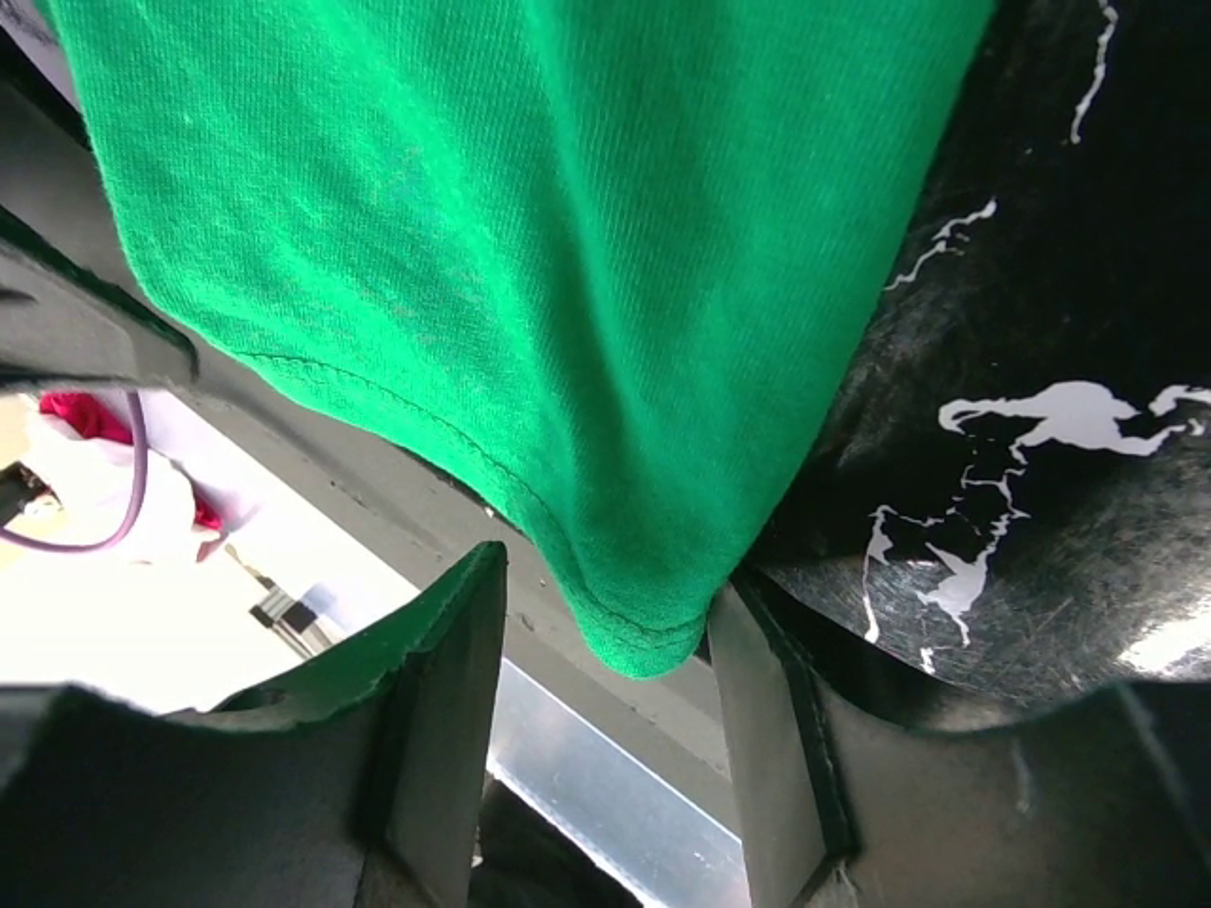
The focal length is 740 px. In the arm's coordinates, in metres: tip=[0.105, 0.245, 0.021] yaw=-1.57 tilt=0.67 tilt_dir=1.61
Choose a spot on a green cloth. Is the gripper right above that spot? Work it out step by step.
Green cloth: at (564, 244)
Where the gripper would land: (604, 558)
Offset right in the image ~ -0.004 m
Offset up in the image ~ 0.073 m
Image right, in the arm's axes = (cos(yaw), sin(yaw)) = (cos(-1.57), sin(-1.57)) = (0.001, -1.000)
Image up, in the arm's axes = (-sin(yaw), cos(yaw)) = (1.000, 0.001)
Move = offset right * image right + offset up * image up = -0.004 * (0.001, -1.000) + 0.073 * (1.000, 0.001) = (0.073, 0.004) m
New position = tip + move = (0.105, 0.245) + (0.073, 0.004) = (0.178, 0.249) m
Length of the move = sqrt(0.073**2 + 0.004**2) = 0.073 m
Lined up (within 0.02 m)? 0.073 >= 0.02, so no
